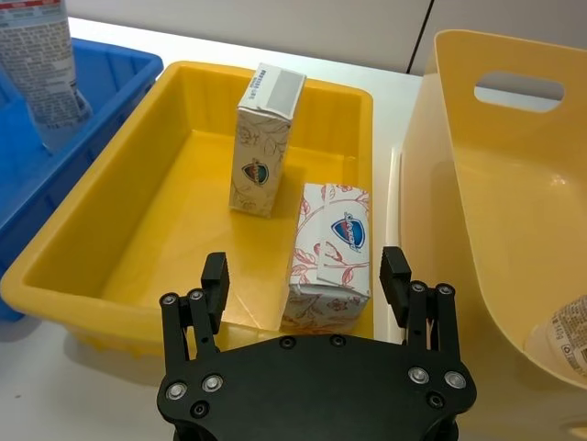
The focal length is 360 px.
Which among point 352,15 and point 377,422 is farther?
point 352,15

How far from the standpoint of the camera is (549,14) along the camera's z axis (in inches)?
15.54

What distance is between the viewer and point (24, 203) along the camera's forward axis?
7.79 inches

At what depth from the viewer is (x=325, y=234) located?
15.4 cm

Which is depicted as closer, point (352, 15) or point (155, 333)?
point (155, 333)

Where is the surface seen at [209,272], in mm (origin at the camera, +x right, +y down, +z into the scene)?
(-38, 24, 161)

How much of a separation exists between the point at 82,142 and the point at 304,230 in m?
0.170

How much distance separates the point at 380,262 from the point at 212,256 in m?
0.149

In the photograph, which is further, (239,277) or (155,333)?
(239,277)

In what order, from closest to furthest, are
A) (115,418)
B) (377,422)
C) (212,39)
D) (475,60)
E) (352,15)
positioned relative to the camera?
(377,422), (115,418), (475,60), (352,15), (212,39)

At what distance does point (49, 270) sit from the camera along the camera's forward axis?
185 millimetres

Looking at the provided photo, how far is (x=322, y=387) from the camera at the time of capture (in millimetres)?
104

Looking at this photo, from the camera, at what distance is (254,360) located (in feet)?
0.370

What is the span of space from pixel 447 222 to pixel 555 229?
208 millimetres

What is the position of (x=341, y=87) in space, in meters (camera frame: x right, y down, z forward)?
(0.040, -0.112, 0.307)

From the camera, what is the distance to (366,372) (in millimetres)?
108

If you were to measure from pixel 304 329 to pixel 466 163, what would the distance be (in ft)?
0.899

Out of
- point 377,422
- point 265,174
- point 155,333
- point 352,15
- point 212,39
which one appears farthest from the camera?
point 212,39

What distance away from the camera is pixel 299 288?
0.141m

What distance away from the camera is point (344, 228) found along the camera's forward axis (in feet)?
0.519

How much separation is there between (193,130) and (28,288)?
0.711 feet

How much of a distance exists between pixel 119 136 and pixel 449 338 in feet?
0.744

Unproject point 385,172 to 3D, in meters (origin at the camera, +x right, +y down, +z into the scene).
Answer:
(0.085, -0.044, 0.340)
